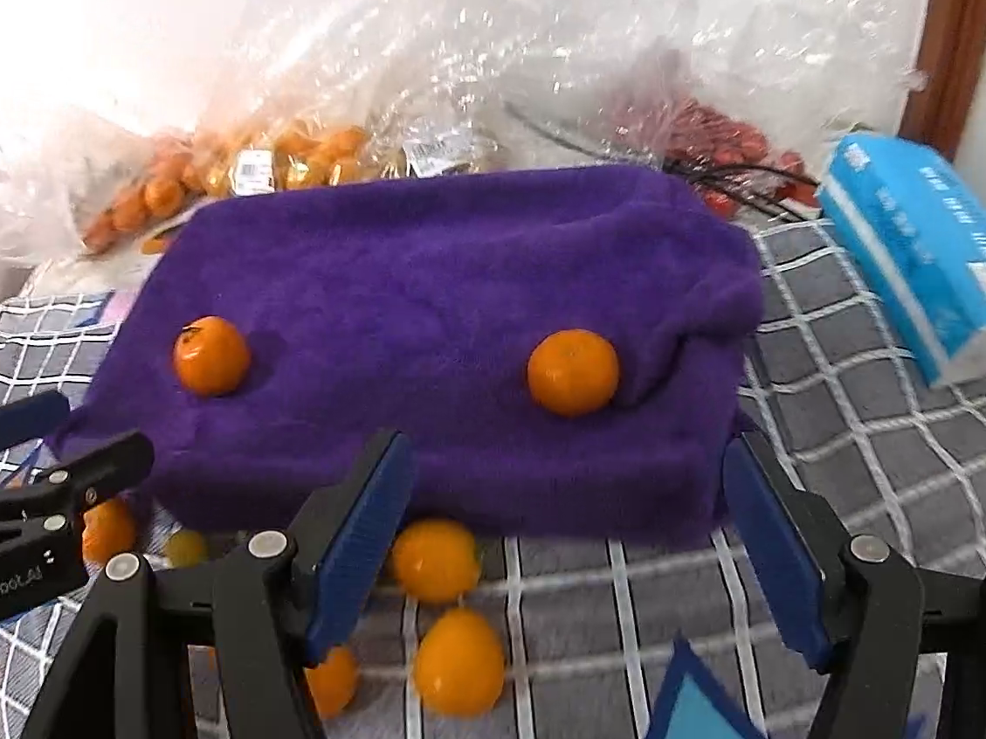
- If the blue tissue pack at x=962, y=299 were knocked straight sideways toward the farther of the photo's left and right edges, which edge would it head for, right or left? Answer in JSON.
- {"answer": "left"}
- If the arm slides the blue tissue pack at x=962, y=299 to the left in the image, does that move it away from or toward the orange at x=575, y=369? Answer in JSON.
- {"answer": "toward"}
